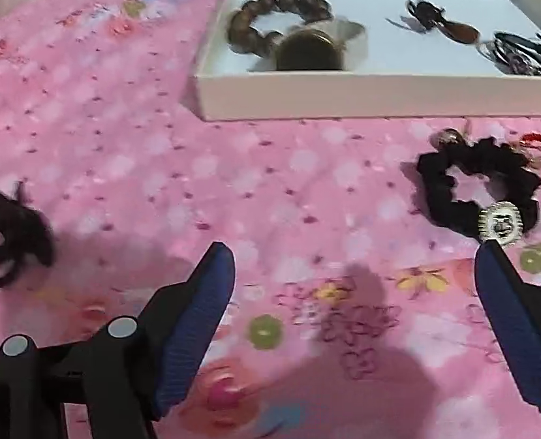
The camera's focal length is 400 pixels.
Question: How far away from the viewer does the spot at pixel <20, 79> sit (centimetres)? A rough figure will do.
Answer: 27

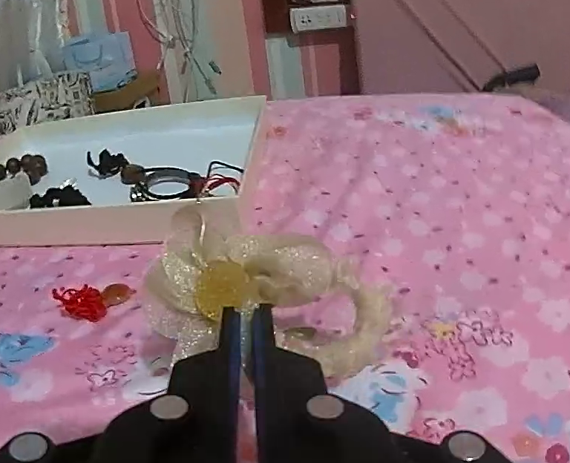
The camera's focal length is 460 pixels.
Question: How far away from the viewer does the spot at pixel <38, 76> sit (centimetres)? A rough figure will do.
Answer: 99

